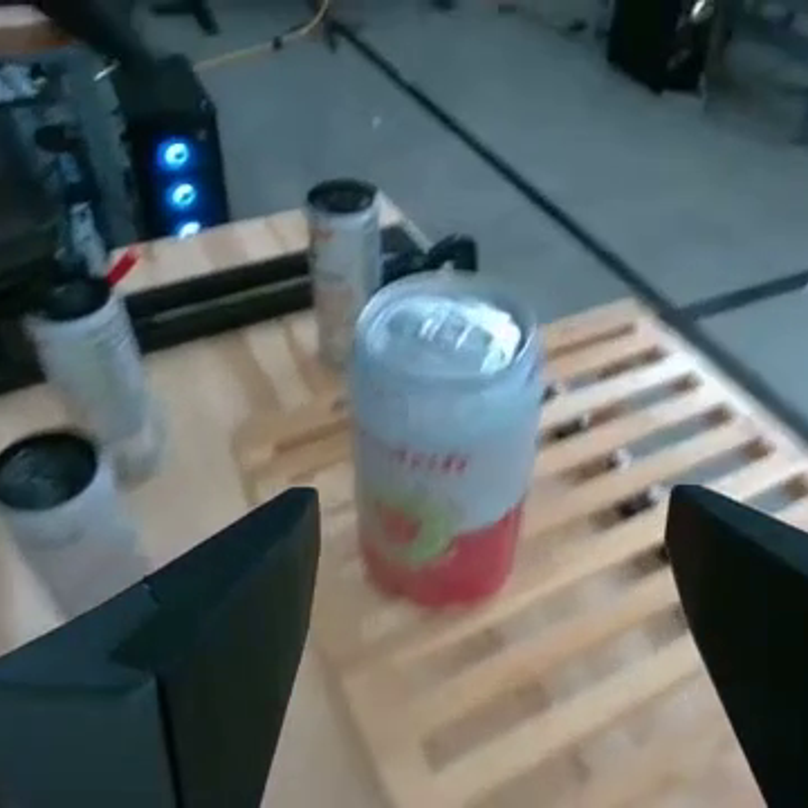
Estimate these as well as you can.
The real width of the silver can near (77, 324) is roughly 55 millimetres.
The z-distance from the camera to the dark lid near (43, 467) is 357 millimetres.
As for the tall can near (342, 200) and the silver can near (77, 324), the farther away is the tall can.
The real-world distance between the tall can near (342, 200) and the silver can near (77, 324) is approximately 213 millimetres.
